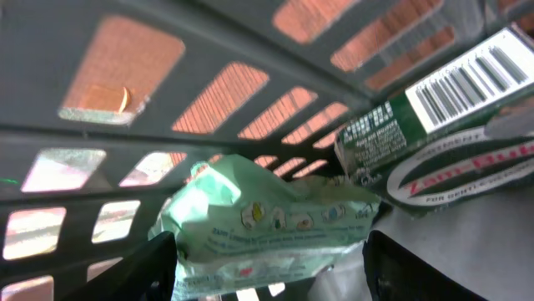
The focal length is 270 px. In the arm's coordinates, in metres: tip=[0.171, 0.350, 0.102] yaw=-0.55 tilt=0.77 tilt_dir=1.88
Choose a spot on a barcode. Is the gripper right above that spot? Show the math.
Barcode: pixel (492, 71)
Going straight down, the gripper lands at: (282, 239)
Error right in the image ≈ 0.063 m
Error up in the image ≈ 0.056 m
Image right, in the arm's axes = (cos(yaw), sin(yaw)) = (cos(-0.55), sin(-0.55)) = (0.853, -0.523)
Image up, in the arm's axes = (-sin(yaw), cos(yaw)) = (0.523, 0.853)
Move = error right × image right + error up × image up = 0.063 × (0.853, -0.523) + 0.056 × (0.523, 0.853) = (0.083, 0.015) m
Target = tip + move = (0.171, 0.350) + (0.083, 0.015) = (0.254, 0.365) m
Distance to move = √(0.083² + 0.015²) = 0.084 m
Lined up (within 0.02 m)? 0.084 ≥ 0.02, so no
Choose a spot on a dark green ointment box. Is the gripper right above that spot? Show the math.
Dark green ointment box: pixel (438, 149)
Going straight down, the gripper lands at: (282, 239)
Error right in the image ≈ 0.049 m
Error up in the image ≈ 0.035 m
Image right, in the arm's axes = (cos(yaw), sin(yaw)) = (cos(-0.55), sin(-0.55)) = (0.853, -0.523)
Image up, in the arm's axes = (-sin(yaw), cos(yaw)) = (0.523, 0.853)
Move = error right × image right + error up × image up = 0.049 × (0.853, -0.523) + 0.035 × (0.523, 0.853) = (0.060, 0.004) m
Target = tip + move = (0.171, 0.350) + (0.060, 0.004) = (0.231, 0.354) m
Distance to move = √(0.060² + 0.004²) = 0.060 m
Lined up (within 0.02 m)? 0.060 ≥ 0.02, so no
